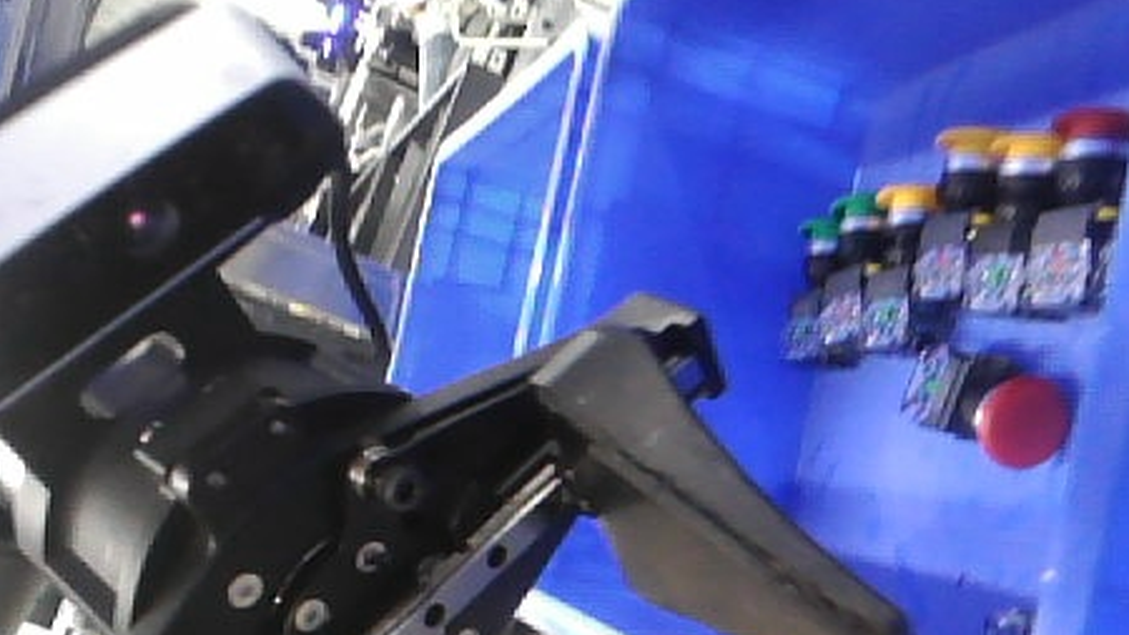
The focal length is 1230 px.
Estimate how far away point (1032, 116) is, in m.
0.558
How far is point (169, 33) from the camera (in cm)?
18.5
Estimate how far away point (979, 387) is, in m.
0.520
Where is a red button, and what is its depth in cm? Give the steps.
Pixel: (1024, 415)
Edge pixels: (989, 455), (1057, 388)
Apparent span = √((1057 − 989)² + (455 − 388)²) = 95 px
Physical span ≈ 3.7 cm
Distance from the camera = focal length × physical span ÷ apparent span = 1230 × 3.7 ÷ 95 = 47.9 cm
